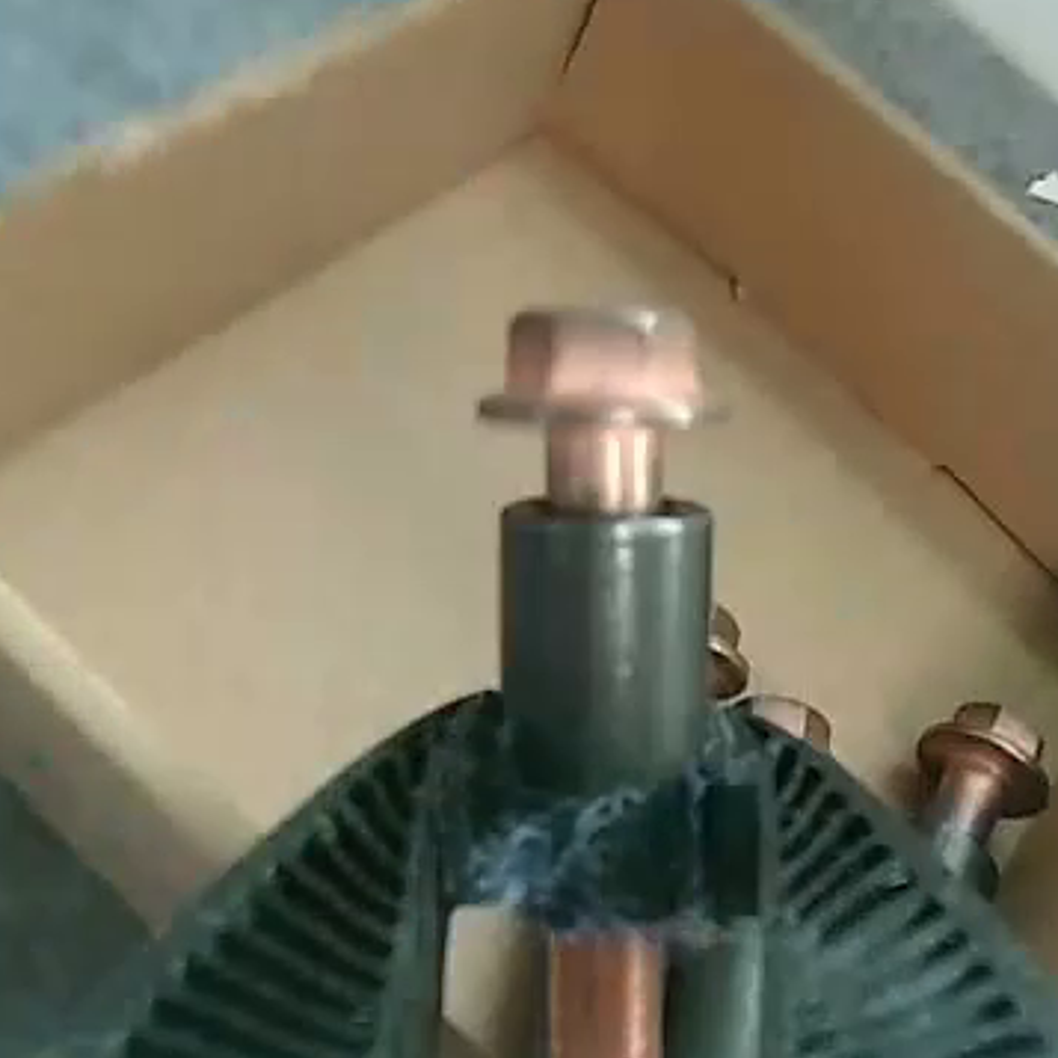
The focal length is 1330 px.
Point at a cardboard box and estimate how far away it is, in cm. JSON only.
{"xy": [128, 454], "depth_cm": 19.3}
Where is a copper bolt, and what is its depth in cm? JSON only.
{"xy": [979, 760], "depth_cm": 20.2}
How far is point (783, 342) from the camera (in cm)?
25.4
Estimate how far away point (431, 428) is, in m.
0.21
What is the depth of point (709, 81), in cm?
23.0
